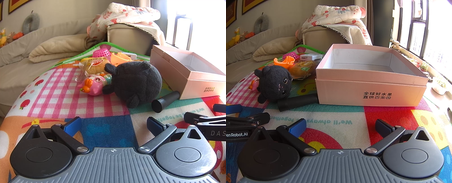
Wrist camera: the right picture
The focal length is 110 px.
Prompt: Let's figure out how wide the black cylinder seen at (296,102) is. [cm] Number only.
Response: 1.9

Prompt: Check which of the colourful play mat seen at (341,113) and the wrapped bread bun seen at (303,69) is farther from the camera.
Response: wrapped bread bun

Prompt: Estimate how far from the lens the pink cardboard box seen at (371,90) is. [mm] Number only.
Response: 158

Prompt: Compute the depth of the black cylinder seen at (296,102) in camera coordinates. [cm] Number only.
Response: 16.7

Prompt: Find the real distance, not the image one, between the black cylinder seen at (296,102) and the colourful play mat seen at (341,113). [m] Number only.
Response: 0.078

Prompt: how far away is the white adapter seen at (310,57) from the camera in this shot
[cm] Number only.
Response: 29.8

